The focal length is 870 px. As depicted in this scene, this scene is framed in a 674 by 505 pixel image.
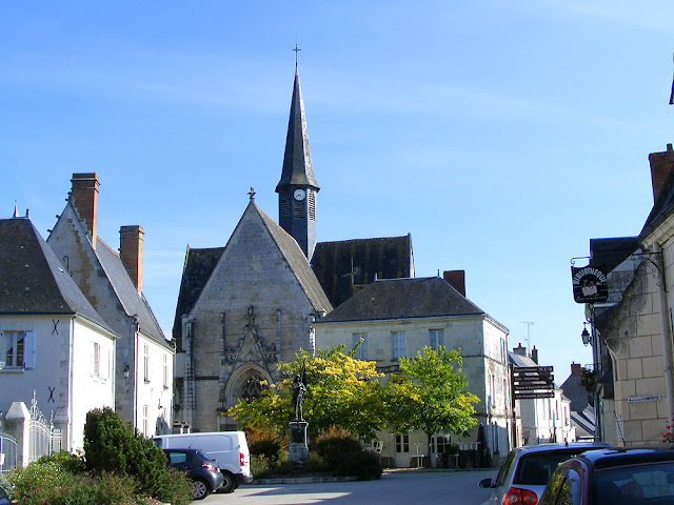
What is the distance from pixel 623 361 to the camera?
49.0ft

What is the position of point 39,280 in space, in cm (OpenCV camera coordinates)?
(-807, 76, 2370)

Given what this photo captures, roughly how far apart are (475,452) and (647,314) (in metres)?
19.9

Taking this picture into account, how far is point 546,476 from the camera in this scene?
8492mm

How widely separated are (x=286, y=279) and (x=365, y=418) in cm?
1039

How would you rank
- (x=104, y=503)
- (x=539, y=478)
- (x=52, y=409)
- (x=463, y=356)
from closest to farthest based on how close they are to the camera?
1. (x=539, y=478)
2. (x=104, y=503)
3. (x=52, y=409)
4. (x=463, y=356)

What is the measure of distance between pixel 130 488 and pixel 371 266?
3063 centimetres

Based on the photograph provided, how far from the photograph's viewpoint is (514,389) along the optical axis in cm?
3912

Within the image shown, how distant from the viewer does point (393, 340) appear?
36.3 m

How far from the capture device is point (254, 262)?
39656mm

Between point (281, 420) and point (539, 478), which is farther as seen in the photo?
point (281, 420)

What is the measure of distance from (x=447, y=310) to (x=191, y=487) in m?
20.9

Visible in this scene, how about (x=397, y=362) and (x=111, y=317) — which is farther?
(x=397, y=362)

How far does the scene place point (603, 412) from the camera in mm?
23094

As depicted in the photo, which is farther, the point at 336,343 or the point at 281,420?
the point at 336,343

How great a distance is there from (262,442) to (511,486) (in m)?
20.1

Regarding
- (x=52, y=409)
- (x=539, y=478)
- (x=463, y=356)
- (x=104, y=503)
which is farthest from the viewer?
(x=463, y=356)

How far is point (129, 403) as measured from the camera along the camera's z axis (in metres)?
29.6

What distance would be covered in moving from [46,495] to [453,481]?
44.0 ft

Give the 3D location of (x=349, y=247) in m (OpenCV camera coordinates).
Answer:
(0.62, -0.24, 44.69)

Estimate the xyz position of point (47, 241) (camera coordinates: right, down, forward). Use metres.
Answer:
(-10.02, -0.38, 30.28)

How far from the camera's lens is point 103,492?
41.9 ft

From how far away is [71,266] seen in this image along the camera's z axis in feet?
99.8
